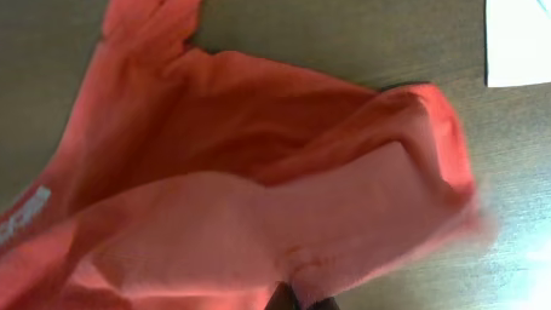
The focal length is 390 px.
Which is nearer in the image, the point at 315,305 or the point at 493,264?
the point at 315,305

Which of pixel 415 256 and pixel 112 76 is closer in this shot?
pixel 415 256

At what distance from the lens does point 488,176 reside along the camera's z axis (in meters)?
0.37

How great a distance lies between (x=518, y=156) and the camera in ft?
1.19

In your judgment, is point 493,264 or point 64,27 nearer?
point 493,264

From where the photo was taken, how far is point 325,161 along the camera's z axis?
1.245 feet

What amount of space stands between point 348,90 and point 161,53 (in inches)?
8.06

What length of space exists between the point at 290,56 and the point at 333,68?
0.05m

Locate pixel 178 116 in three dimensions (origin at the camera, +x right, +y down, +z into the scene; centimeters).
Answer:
(-10.4, -4.1, 43.5)

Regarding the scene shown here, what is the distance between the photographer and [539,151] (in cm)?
35.6

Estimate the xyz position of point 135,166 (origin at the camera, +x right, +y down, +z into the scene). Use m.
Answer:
(-0.153, 0.013, 0.443)

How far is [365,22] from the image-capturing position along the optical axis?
0.39 metres

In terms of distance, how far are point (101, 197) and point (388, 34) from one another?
0.35 m

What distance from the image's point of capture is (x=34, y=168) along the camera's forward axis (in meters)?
0.49

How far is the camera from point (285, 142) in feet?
1.32

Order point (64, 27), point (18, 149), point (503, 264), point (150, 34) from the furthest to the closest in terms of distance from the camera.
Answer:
1. point (18, 149)
2. point (64, 27)
3. point (150, 34)
4. point (503, 264)

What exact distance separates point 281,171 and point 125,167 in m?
0.18

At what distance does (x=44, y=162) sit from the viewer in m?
0.49

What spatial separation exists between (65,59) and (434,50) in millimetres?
409

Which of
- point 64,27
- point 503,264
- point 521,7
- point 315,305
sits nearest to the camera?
point 315,305

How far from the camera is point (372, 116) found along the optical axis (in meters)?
0.38

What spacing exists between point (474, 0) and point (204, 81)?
279 mm

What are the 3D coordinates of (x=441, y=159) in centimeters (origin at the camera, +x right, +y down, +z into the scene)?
(15.7, 0.4, 36.2)
